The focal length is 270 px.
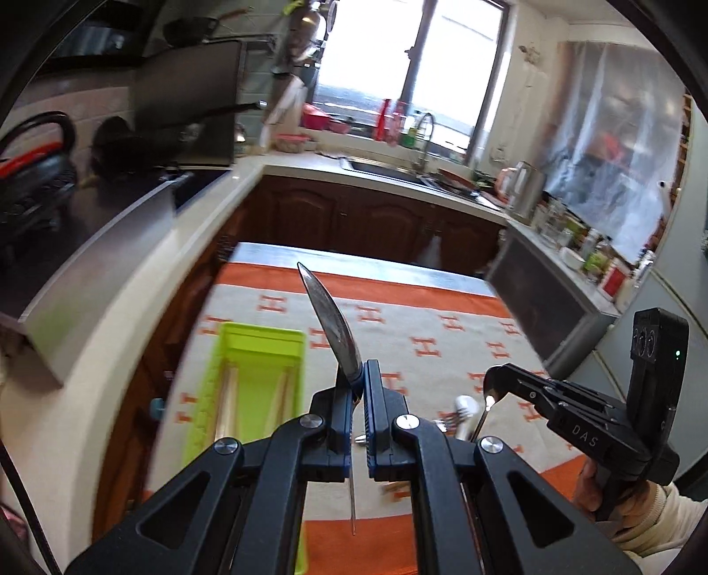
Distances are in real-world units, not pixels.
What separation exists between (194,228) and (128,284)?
0.588ft

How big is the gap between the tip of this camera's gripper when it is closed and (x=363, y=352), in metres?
0.289

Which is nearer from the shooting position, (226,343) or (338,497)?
(338,497)

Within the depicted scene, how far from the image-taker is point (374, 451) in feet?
0.228

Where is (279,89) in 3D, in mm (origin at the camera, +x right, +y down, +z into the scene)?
(-287, -828, 806)

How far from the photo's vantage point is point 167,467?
0.670 feet

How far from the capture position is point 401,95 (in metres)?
1.261

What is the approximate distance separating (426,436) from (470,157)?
6.109ft

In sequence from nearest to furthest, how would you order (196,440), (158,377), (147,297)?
1. (196,440)
2. (147,297)
3. (158,377)

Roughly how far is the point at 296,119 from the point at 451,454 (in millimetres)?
1471

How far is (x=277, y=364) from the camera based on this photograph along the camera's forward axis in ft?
1.178

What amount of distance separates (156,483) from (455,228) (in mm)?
1243

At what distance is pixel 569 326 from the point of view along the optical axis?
0.715m

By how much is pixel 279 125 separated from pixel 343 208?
0.585m

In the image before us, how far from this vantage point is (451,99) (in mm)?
1272

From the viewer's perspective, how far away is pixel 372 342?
1.433 ft

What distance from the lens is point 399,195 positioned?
0.997 m

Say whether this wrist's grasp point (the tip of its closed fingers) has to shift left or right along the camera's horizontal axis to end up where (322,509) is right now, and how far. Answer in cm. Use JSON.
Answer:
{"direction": "left", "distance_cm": 3.1}

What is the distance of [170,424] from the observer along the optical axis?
245 millimetres

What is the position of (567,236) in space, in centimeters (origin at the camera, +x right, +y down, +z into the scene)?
(92.9, -27.3, 88.2)

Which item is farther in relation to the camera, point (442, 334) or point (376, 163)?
point (376, 163)

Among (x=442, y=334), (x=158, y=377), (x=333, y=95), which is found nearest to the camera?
(x=158, y=377)

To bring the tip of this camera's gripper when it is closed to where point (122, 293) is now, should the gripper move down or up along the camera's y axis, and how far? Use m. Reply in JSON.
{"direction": "up", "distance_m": 0.042}

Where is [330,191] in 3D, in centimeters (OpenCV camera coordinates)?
(-8.1, -40.3, 95.6)

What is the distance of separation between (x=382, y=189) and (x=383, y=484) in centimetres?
95.3

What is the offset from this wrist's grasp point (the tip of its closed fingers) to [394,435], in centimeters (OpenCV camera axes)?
(1.3, 0.6, -5.6)

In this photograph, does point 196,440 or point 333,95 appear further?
point 333,95
